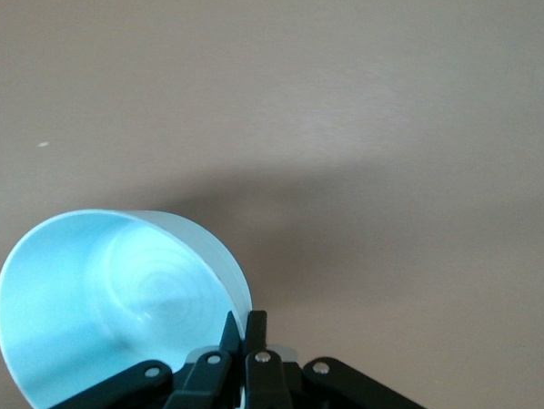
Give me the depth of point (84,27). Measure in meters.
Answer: 0.283
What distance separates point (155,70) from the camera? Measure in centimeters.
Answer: 28.4
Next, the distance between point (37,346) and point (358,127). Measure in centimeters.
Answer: 25.3
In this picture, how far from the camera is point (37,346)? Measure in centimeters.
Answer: 17.7
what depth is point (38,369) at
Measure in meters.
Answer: 0.173
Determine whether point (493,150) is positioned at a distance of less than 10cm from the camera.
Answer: No.
